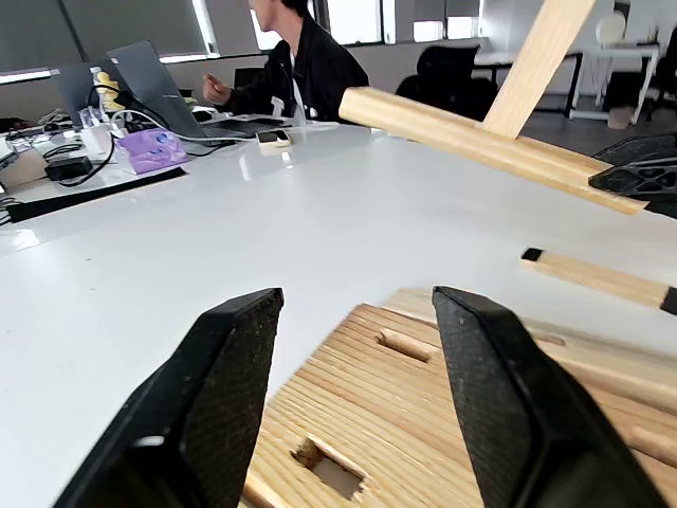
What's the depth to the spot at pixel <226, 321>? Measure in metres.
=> It's roughly 0.070 metres from the lens.
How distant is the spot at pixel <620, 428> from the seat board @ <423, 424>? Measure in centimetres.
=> That's roughly 9.8 centimetres.
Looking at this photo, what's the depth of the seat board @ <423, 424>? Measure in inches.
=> The seat board @ <423, 424> sits about 6.5 inches away.
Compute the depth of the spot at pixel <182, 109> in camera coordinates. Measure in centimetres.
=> It's 76.0 centimetres away.
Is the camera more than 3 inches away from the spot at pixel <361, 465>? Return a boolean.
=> True
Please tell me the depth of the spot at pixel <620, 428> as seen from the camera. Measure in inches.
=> It's 6.3 inches away.
